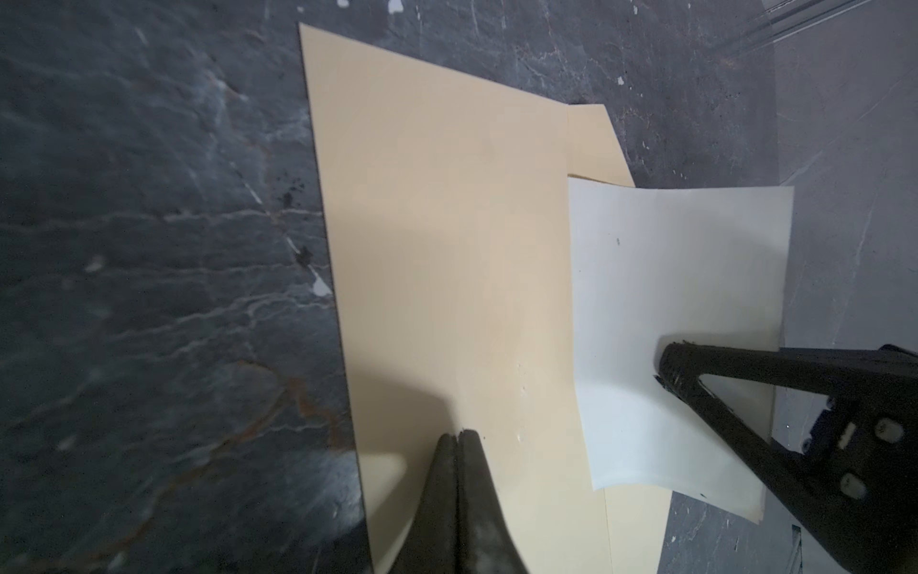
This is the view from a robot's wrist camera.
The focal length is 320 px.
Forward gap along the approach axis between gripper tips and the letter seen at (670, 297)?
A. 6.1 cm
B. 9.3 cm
A.
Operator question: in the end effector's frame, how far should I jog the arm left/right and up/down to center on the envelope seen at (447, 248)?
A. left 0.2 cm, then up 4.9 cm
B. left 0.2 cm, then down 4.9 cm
A.
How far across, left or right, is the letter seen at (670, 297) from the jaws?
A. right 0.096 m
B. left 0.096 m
A.
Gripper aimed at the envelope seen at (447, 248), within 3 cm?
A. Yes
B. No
B.
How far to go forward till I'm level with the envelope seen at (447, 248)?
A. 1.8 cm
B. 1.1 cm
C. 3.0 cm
C.
